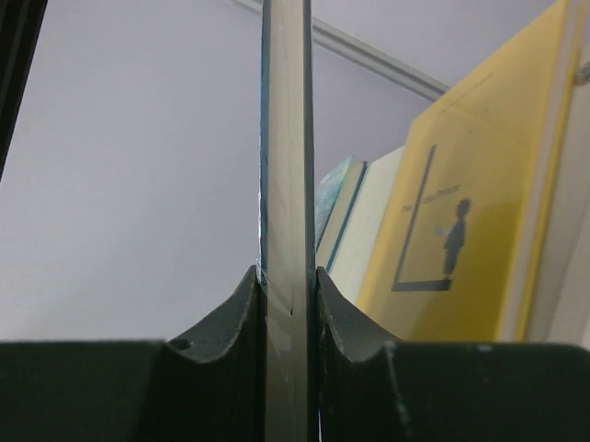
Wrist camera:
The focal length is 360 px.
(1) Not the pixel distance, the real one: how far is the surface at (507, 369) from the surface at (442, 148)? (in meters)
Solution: About 0.237 m
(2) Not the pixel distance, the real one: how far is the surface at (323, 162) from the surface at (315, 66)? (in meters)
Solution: About 0.174 m
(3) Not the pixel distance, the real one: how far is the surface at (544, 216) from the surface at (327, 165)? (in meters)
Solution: About 0.556 m
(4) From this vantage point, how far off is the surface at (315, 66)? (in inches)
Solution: About 25.7 in
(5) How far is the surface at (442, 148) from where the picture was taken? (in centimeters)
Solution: About 24.5 cm
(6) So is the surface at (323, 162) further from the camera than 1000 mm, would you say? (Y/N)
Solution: N
